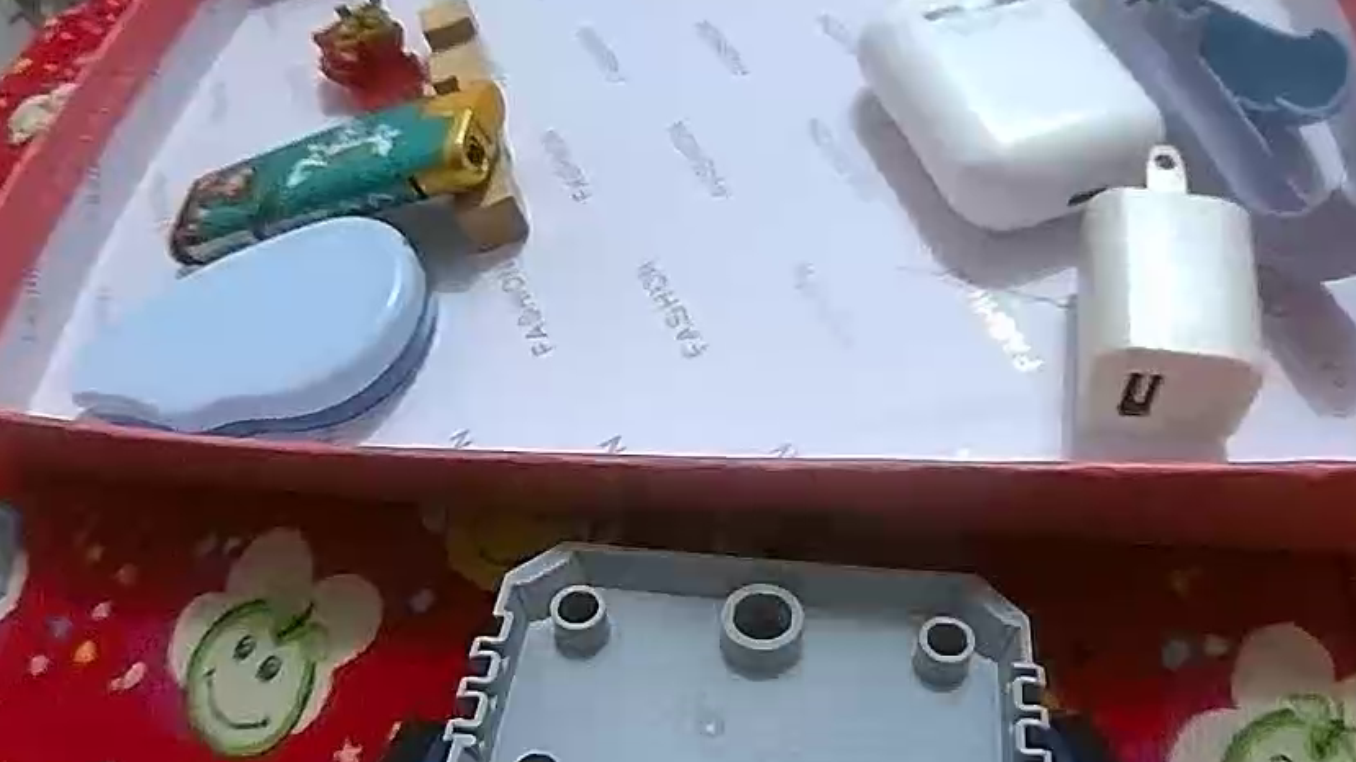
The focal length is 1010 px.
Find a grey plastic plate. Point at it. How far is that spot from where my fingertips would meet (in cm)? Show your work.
Where the fingertips would meet: pixel (762, 750), depth: about 12.9 cm
Grey plastic plate: pixel (753, 731), depth: about 11.5 cm
Ahead = object depth - fingertip depth = 11.5 - 12.9 = -1.4 cm
Right of the fingertips: about -0.1 cm
Down from the fingertips: about -0.6 cm
Distance = sqrt(ahead^2 + right^2 + down^2) = sqrt((-1.4)^2 + (-0.1)^2 + (-0.6)^2) = 1.5 cm
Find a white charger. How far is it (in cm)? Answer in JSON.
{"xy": [1163, 322], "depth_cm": 12.7}
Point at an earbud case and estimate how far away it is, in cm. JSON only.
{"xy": [1000, 110], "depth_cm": 15.4}
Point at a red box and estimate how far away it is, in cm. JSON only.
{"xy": [686, 496], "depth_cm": 13.0}
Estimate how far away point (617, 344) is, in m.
0.167
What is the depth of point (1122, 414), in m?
0.139
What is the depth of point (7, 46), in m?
1.081
